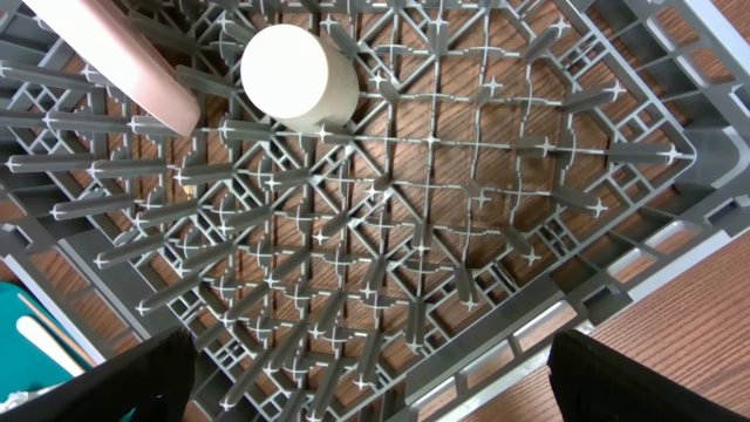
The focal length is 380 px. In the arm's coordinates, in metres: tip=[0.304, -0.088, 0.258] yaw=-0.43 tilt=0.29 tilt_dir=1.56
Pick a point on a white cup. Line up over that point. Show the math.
White cup: at (300, 83)
Spot straight below the gripper: (407, 203)
Gap right in the image ≈ -0.065 m
Gap up in the image ≈ 0.089 m
Image right, in the arm's axes = (cos(yaw), sin(yaw)) = (cos(-0.43), sin(-0.43)) = (0.909, -0.417)
Image up, in the arm's axes = (-sin(yaw), cos(yaw)) = (0.417, 0.909)
Move = gap right × image right + gap up × image up = -0.065 × (0.909, -0.417) + 0.089 × (0.417, 0.909) = (-0.022, 0.108) m
New position = tip + move = (0.304, -0.088) + (-0.022, 0.108) = (0.282, 0.020) m
Distance to move = √((-0.022)² + 0.108²) = 0.110 m
Lined up to begin with (within 0.02 m)? 0.110 ≥ 0.02, so no
